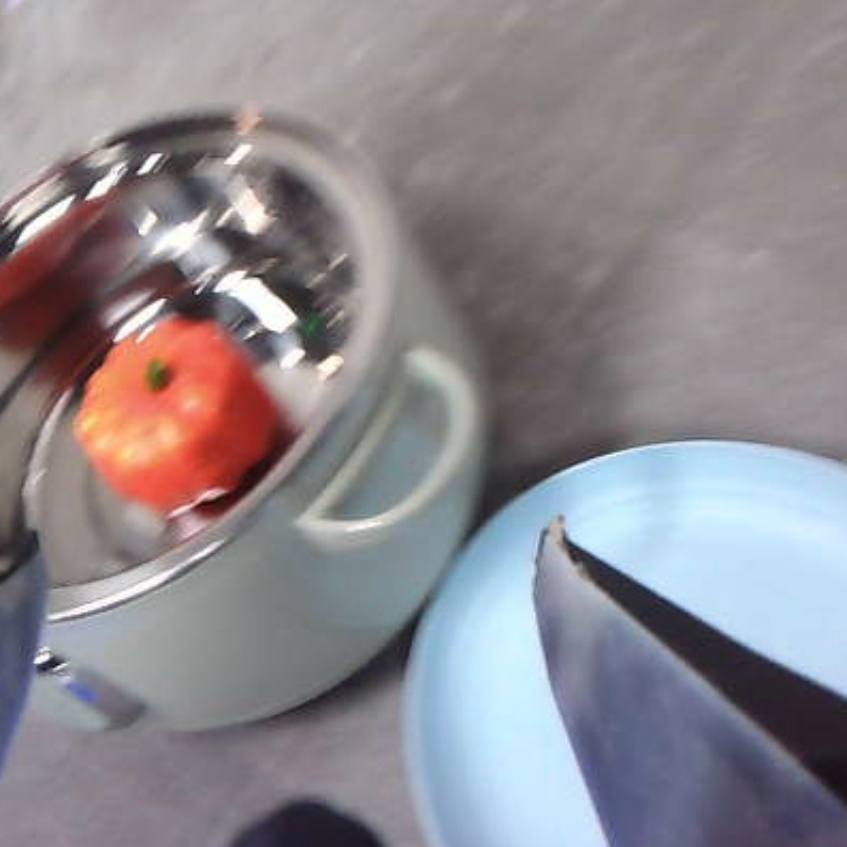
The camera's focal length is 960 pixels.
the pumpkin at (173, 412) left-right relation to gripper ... Left.
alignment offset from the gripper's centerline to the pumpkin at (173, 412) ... 5 cm left and 8 cm down.
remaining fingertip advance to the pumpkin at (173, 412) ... 22 cm.
